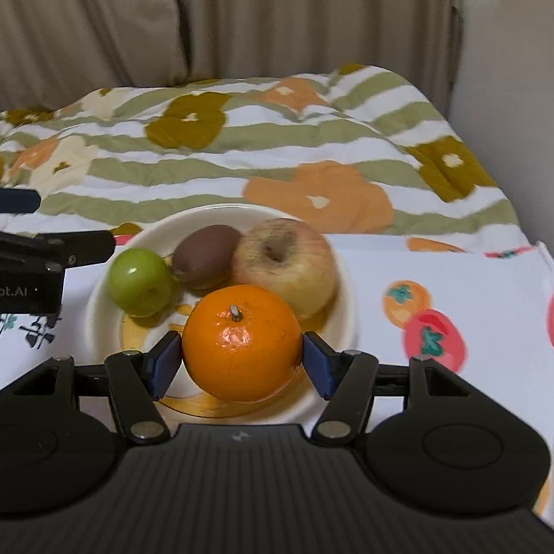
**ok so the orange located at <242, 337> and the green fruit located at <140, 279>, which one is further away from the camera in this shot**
The green fruit sits farther back.

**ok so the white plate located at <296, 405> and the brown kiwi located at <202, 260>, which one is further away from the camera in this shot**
The brown kiwi sits farther back.

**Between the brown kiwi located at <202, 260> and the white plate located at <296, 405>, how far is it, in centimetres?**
Roughly 12.7 centimetres.

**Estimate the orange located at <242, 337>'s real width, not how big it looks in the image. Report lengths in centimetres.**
My estimate is 5.0 centimetres.

